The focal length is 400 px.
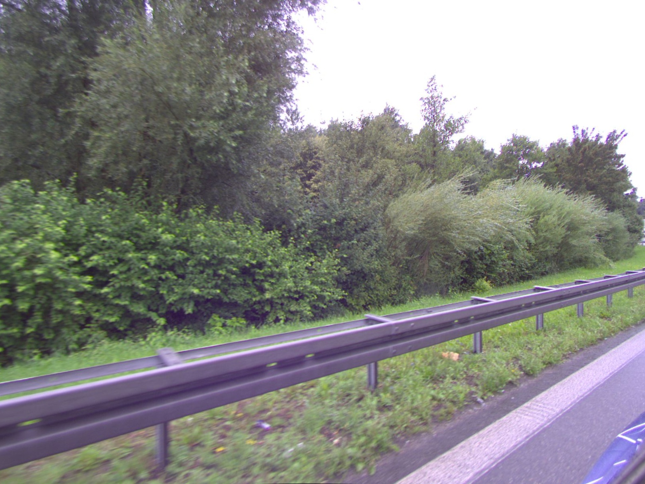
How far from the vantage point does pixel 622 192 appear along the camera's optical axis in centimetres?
3741

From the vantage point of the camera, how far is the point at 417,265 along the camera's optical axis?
1311 cm

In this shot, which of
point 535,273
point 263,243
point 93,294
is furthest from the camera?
point 535,273

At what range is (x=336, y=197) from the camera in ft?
40.4

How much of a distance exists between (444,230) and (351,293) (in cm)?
352

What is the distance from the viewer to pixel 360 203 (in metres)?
10.1

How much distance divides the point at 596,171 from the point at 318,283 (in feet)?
102

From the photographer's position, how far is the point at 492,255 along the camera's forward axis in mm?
15860

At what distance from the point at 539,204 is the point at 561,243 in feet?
6.63

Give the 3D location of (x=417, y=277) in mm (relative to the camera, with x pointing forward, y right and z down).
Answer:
(13123, 3060, 1105)

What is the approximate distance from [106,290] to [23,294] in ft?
3.72

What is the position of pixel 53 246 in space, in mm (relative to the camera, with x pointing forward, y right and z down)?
(6240, -4281, 69)

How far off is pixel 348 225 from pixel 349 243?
1099 mm

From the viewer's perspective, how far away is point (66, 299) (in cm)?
610

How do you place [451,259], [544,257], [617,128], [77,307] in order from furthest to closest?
[617,128] > [544,257] > [451,259] > [77,307]

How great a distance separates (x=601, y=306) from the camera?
8594 mm

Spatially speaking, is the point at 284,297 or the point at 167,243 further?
the point at 284,297

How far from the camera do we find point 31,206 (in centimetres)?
680

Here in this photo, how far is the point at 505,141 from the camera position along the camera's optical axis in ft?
116

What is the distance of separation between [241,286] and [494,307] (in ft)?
18.5

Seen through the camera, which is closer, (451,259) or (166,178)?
(166,178)

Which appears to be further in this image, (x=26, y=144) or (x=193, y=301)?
(x=26, y=144)

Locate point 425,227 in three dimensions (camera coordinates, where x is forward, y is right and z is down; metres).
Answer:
(12.58, 3.21, -0.44)
